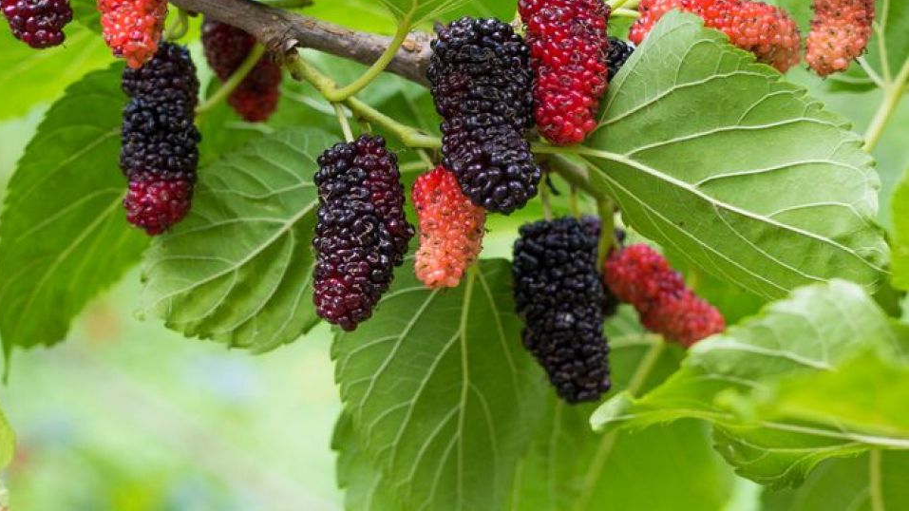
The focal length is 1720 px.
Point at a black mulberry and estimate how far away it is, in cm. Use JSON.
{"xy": [160, 139], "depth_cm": 27.5}
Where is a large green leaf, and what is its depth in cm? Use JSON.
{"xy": [734, 165], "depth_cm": 25.1}
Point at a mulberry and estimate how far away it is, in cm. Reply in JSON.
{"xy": [485, 111], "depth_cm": 24.4}
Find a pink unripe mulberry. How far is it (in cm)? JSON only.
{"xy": [841, 9], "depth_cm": 26.3}
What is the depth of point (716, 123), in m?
0.252
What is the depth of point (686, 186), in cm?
25.4
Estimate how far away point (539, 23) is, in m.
0.250
